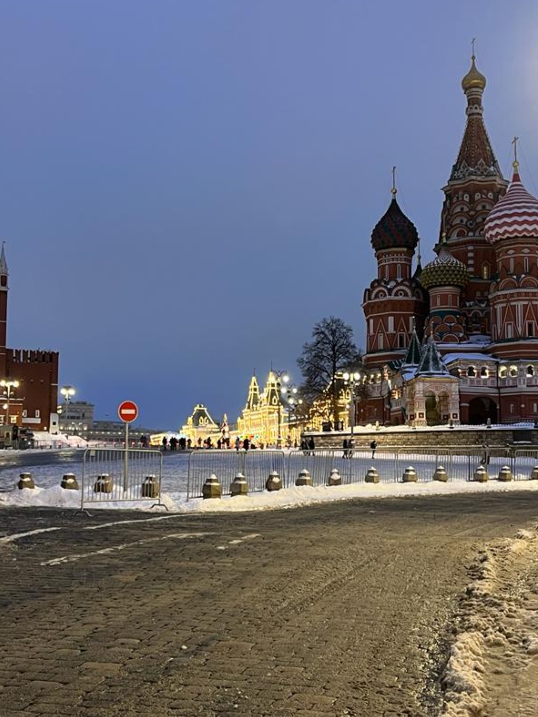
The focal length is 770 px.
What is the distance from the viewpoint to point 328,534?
41.2 ft

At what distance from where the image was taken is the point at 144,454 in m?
24.7

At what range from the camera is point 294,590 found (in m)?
7.76

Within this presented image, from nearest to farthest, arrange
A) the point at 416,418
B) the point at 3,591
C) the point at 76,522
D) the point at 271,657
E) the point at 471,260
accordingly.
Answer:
the point at 271,657 < the point at 3,591 < the point at 76,522 < the point at 416,418 < the point at 471,260

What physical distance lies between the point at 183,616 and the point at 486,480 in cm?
2402

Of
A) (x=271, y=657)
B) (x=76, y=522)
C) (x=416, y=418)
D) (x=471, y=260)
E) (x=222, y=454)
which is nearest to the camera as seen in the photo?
(x=271, y=657)

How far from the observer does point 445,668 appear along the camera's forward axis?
515 cm

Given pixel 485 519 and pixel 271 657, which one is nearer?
pixel 271 657

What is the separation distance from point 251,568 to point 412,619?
2.96 meters

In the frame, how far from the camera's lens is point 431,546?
11157mm

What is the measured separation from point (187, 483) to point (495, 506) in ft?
27.1

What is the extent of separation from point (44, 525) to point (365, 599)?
832cm

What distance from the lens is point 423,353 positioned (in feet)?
214

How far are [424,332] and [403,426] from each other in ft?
65.3

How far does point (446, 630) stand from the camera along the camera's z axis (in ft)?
20.3

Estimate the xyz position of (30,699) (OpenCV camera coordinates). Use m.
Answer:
(-1.41, 2.02, 4.45)

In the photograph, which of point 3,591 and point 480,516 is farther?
point 480,516

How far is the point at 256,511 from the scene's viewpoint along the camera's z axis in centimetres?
1744

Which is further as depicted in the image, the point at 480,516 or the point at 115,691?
the point at 480,516

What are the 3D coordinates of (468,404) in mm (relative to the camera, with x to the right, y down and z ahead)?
(17360, 4057, 67292)

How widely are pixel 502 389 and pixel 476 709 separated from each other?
6549 centimetres

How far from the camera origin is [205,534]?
12793 mm

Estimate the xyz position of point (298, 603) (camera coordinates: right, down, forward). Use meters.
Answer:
(0.28, 2.32, 7.19)
